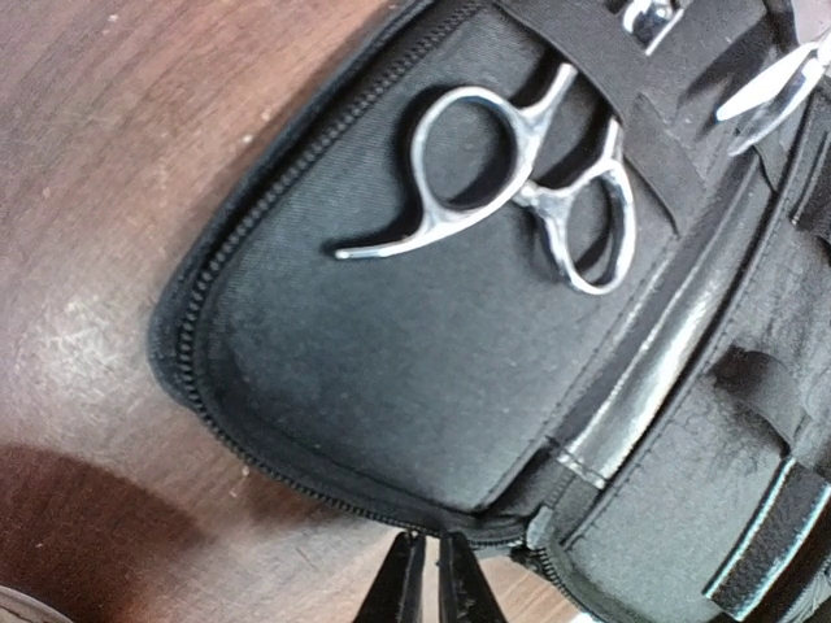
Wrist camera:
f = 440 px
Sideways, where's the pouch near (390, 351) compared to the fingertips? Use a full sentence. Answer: Centering the tool tip on the pouch near (390, 351) calls for a sideways translation of 0.009 m to the left.
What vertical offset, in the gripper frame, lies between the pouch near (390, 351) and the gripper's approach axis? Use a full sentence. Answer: To line the gripper up with the pouch near (390, 351) in its own frame, it must move 0.045 m up.
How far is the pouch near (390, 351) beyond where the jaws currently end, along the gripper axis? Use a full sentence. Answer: The along-axis distance from the fingertips to the pouch near (390, 351) works out to 0.015 m.
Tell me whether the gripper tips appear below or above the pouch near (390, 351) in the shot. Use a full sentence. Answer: The gripper tips appear below the pouch near (390, 351) in the shot.
